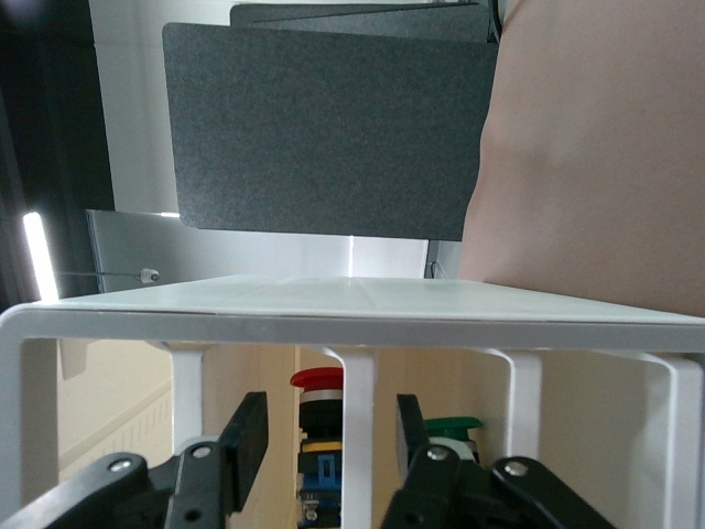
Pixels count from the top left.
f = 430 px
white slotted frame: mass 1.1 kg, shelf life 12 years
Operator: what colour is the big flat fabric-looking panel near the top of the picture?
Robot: it's dark grey.
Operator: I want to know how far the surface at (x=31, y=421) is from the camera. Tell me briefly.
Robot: The surface at (x=31, y=421) sits about 6.4 in away.
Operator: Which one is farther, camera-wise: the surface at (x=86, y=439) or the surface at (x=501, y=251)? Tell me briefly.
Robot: The surface at (x=501, y=251) lies farther out.
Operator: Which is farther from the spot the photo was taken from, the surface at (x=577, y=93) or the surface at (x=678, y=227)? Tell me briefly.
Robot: That's the surface at (x=577, y=93).
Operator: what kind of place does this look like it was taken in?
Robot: it looks like an indoor room, maybe an office or lab, with overhead lighting.
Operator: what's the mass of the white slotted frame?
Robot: the white slotted frame has a mass of 1.1 kg.
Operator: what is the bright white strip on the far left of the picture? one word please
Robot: light
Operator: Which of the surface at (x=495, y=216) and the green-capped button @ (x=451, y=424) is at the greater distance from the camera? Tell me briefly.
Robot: The surface at (x=495, y=216) sits farther back.
